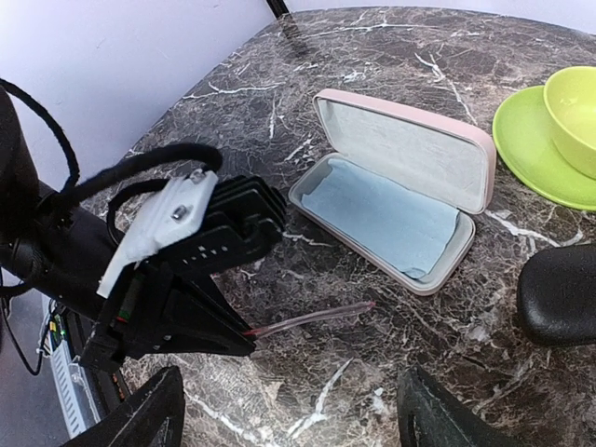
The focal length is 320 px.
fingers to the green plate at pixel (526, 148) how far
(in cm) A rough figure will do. 27 centimeters
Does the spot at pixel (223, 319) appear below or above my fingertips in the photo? above
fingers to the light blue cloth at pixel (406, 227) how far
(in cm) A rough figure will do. 18 centimeters
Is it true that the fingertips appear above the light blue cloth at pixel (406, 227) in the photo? no
